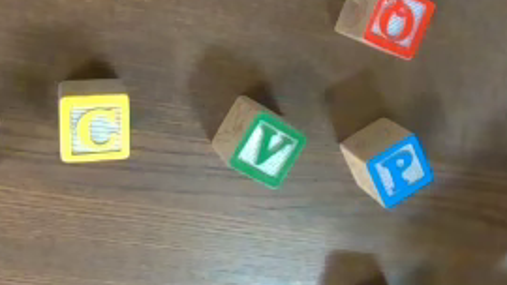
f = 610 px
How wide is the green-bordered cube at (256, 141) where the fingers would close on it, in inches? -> Approximately 1.5 inches.
